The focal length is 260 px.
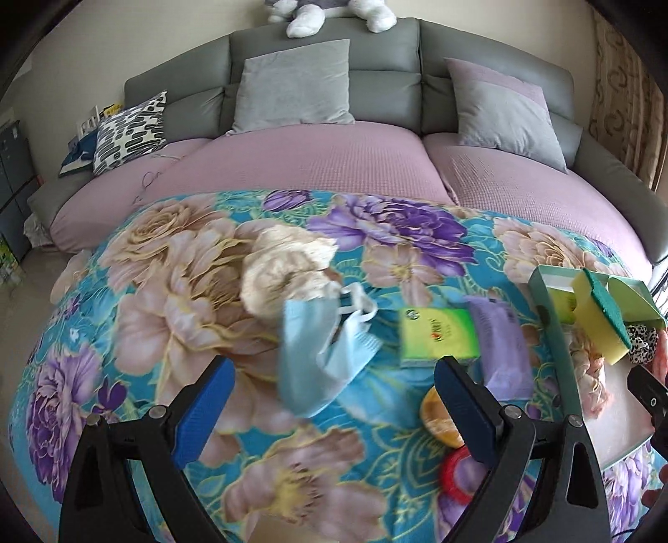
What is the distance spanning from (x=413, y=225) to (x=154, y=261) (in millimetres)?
341

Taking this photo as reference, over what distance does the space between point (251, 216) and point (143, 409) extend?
27.2 centimetres

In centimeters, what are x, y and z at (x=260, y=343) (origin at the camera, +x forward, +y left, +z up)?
(20.8, 6.1, -4.7)

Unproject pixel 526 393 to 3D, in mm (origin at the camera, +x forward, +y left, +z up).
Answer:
(159, -164, -90)

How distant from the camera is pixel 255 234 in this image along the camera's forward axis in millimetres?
306

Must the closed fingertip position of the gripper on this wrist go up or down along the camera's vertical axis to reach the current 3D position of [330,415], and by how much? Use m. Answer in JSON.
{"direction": "down", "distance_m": 0.057}

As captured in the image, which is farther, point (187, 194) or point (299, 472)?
point (187, 194)

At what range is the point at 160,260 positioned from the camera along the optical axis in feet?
0.909

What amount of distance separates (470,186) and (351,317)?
42.2 centimetres

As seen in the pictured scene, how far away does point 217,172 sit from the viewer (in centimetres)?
46.9

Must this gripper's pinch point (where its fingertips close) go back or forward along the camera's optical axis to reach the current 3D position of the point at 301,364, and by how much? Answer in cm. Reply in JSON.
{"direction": "forward", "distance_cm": 2.1}

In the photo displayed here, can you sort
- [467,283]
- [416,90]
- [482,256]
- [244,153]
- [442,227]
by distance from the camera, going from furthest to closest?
[416,90], [244,153], [442,227], [482,256], [467,283]

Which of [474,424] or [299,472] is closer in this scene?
[474,424]

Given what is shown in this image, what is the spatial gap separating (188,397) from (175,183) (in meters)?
0.574

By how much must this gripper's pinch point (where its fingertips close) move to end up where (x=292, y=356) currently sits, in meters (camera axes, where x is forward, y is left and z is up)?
(0.027, 0.025, -0.009)

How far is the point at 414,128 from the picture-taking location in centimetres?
75.4

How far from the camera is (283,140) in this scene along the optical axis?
54.7 centimetres

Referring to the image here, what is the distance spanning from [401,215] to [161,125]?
1.146 metres

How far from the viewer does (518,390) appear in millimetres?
158

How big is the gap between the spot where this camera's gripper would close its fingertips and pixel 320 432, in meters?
0.074

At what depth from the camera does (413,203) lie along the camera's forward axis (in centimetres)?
35.0

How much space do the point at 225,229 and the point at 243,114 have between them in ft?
1.961

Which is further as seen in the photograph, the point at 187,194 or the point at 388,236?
the point at 187,194

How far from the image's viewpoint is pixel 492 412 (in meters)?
0.066

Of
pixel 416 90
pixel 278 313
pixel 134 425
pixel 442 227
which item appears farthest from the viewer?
pixel 416 90

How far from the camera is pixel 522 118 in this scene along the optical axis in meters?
0.486

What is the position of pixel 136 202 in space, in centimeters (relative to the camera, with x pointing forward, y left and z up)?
(50.3, 51.9, 22.5)
